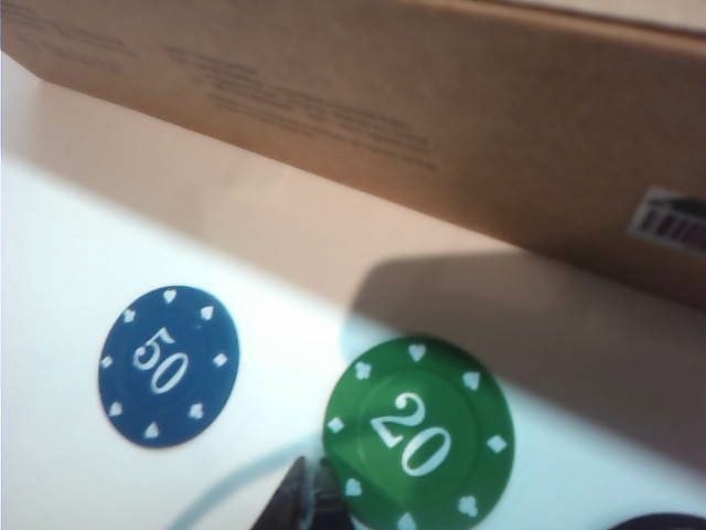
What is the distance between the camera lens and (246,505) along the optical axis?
4.30 inches

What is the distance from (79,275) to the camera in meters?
0.139

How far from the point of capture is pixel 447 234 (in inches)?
4.35

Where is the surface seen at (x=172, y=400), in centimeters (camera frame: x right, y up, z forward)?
(-4.4, -3.2, 11.9)

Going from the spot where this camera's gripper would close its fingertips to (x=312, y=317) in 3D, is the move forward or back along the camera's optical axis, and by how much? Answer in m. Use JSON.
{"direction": "forward", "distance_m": 0.020}

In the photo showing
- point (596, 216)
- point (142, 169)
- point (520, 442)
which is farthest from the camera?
point (142, 169)

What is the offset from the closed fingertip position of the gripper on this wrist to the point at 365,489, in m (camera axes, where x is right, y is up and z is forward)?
(0.010, -0.008, 0.006)

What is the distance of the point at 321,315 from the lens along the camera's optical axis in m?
0.115

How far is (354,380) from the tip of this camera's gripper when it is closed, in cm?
1.9

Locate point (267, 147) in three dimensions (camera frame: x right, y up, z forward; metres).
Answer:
(-0.022, 0.028, 0.121)

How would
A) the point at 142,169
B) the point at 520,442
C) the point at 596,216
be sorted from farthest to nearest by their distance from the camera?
1. the point at 142,169
2. the point at 520,442
3. the point at 596,216

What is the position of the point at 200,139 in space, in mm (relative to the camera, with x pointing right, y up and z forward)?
(-44, 34, 138)

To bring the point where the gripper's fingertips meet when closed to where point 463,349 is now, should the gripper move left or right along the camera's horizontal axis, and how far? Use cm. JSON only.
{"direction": "right", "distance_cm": 3.0}

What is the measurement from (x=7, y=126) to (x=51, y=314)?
2.78 inches

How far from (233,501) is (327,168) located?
7.7 cm

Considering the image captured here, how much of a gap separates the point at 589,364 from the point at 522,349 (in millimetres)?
12

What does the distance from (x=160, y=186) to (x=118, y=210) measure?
0.014 m

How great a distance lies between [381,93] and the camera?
70mm

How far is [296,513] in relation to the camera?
82 mm

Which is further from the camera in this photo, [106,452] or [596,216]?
[106,452]

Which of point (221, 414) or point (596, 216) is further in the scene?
point (221, 414)

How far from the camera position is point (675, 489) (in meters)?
0.087

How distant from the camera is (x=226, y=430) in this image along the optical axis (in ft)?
0.377

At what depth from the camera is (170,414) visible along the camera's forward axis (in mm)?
119

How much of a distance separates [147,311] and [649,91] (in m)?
0.118

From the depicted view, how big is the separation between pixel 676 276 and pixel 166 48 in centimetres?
9.7
